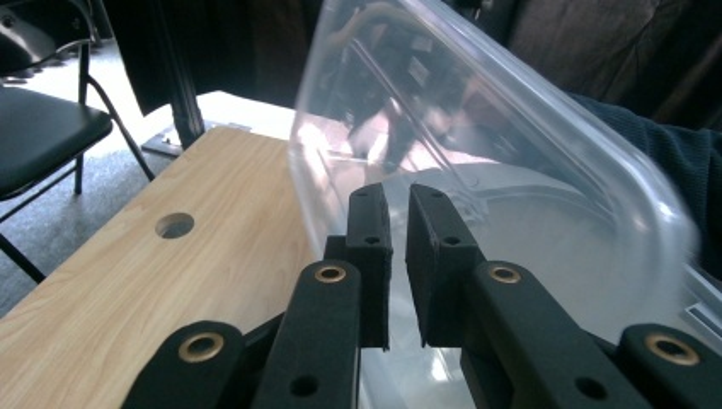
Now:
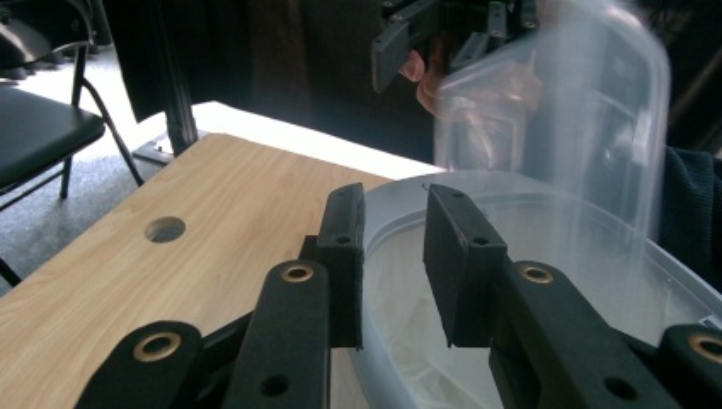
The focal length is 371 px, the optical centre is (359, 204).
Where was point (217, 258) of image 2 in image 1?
[225, 252]
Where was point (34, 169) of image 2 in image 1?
[48, 168]
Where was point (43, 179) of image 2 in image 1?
[58, 176]
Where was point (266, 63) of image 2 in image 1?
[268, 51]
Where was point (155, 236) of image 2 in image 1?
[166, 231]
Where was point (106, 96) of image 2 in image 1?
[111, 91]
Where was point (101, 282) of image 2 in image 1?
[116, 279]
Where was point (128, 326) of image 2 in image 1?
[145, 321]
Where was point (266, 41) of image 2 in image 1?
[267, 28]
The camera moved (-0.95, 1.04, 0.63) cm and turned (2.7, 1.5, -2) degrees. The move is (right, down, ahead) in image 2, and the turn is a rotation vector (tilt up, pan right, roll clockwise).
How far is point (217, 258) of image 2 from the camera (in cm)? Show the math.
In image 1: (225, 252)
Lens distortion: small
With the camera's turn undone = (225, 252) rotated by (-2.7, -1.5, 2) degrees = (211, 265)
Parallax in y = 265 − 258 = 7 px, too small to triangulate
Estimated depth ≈ 46.4 cm
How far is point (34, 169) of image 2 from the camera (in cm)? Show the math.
In image 1: (48, 168)
Lens distortion: small
With the camera's turn undone = (48, 168) rotated by (-2.7, -1.5, 2) degrees = (34, 174)
Parallax in y = 174 − 169 = 5 px, too small to triangulate
Estimated depth ≈ 81.2 cm
